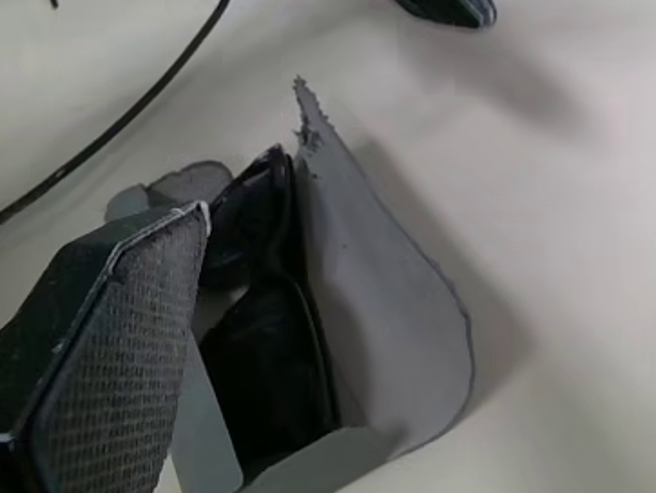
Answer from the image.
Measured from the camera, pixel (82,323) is 6.9 centimetres away.
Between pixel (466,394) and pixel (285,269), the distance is 8.6 centimetres.
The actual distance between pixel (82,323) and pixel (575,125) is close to 30.9 centimetres.
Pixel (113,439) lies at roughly 7.2 centimetres from the camera.
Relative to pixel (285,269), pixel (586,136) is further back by 4.7 centimetres.
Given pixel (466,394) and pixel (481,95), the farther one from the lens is pixel (481,95).
